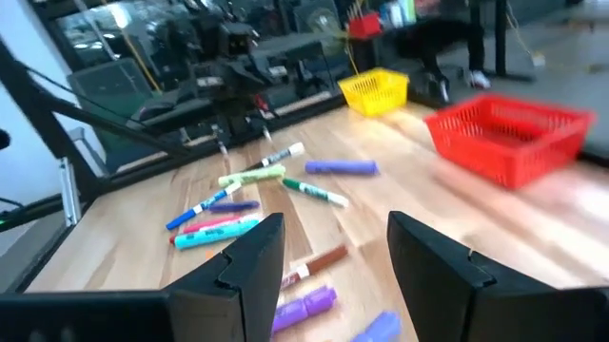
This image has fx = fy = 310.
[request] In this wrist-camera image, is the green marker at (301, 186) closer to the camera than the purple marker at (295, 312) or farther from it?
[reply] farther
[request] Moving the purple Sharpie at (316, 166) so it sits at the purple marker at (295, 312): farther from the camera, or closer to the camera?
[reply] closer
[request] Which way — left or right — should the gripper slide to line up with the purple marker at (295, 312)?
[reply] left
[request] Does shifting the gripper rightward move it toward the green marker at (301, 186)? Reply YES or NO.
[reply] NO.
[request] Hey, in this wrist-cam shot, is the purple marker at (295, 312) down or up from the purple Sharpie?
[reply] down
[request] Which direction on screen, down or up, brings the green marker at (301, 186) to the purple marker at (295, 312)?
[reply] down
